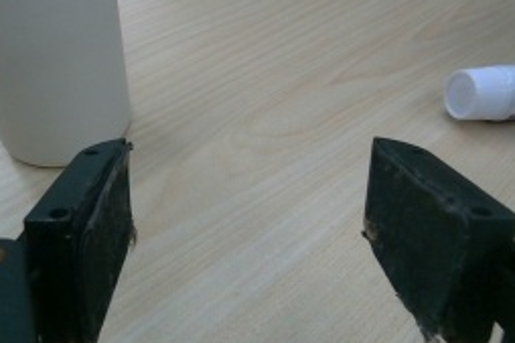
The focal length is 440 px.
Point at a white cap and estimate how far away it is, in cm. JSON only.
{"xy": [479, 92], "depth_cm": 22.1}
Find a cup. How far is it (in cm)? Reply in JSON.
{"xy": [37, 90], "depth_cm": 18.6}
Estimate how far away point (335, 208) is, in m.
0.20
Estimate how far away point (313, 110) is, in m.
0.25
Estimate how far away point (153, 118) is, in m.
0.25
